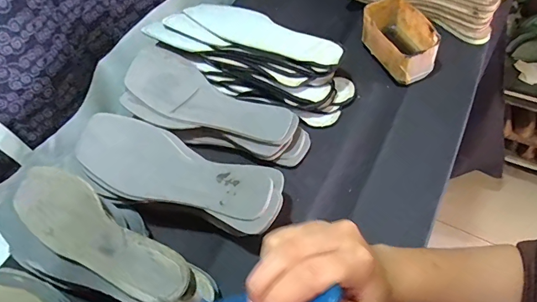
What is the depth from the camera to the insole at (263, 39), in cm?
58.2
